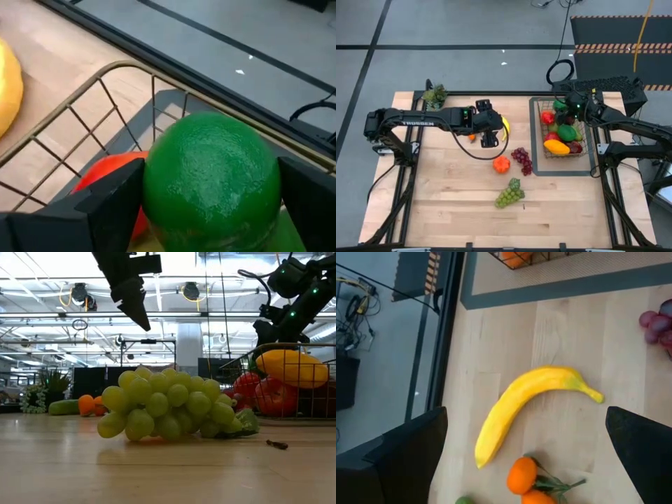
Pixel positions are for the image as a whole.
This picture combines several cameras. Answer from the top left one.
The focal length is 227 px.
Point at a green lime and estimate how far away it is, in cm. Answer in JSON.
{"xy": [209, 178], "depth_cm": 7.9}
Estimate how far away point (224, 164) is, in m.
0.08
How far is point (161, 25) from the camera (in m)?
1.70
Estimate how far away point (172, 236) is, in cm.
8.1
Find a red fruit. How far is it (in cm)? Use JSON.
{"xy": [108, 164], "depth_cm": 15.7}
